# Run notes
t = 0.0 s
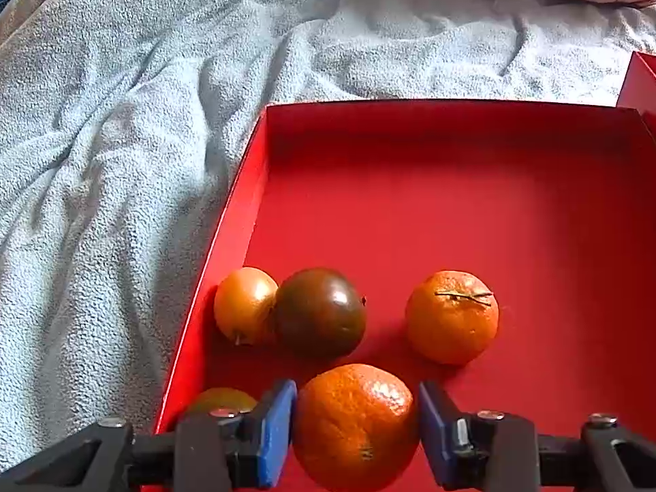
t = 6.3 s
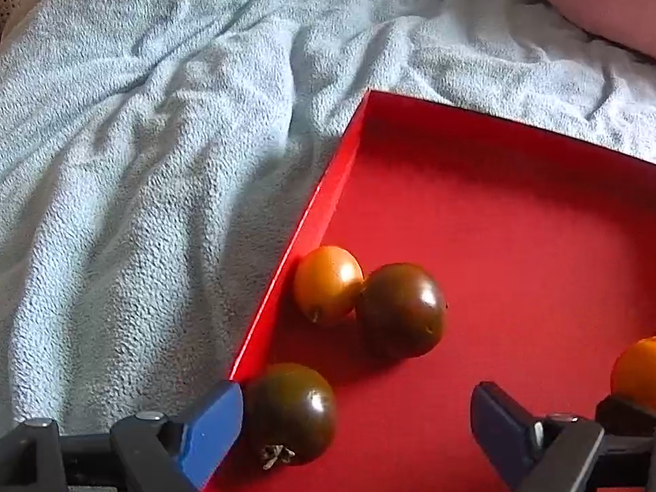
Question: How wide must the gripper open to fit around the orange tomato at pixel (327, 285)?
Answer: Roughly 1.2 inches.

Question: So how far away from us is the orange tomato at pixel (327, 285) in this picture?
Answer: Roughly 8.4 inches.

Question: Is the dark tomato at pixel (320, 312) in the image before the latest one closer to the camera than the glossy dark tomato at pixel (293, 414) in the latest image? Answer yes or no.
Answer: No.

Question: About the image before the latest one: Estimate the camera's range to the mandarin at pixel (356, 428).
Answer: Roughly 5.0 inches.

